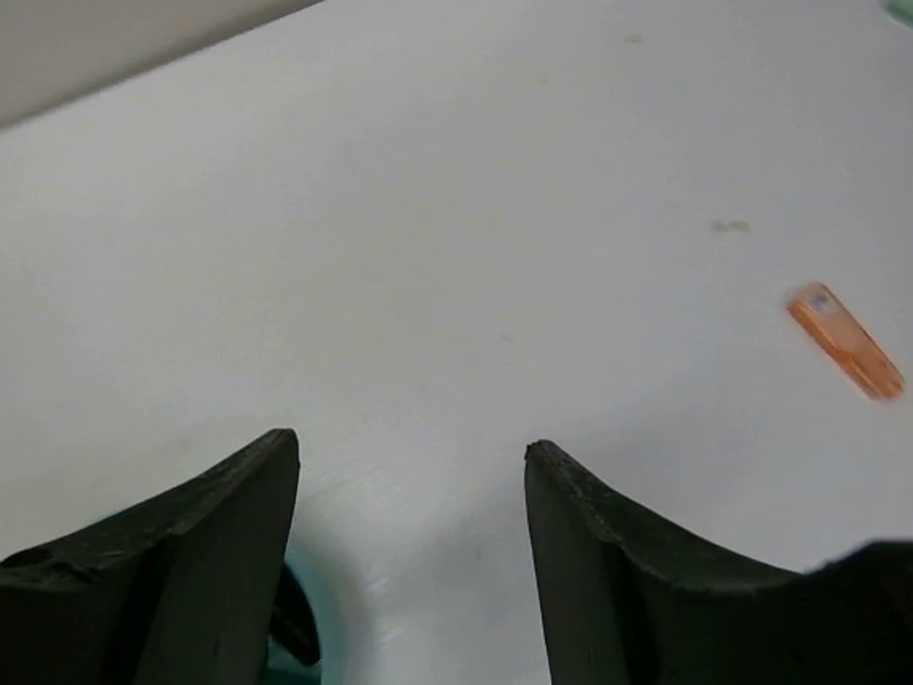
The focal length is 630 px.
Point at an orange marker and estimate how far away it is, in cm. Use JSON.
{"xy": [814, 306], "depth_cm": 40.1}
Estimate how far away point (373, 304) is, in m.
0.420
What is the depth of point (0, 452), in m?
0.396
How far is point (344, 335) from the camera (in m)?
0.414
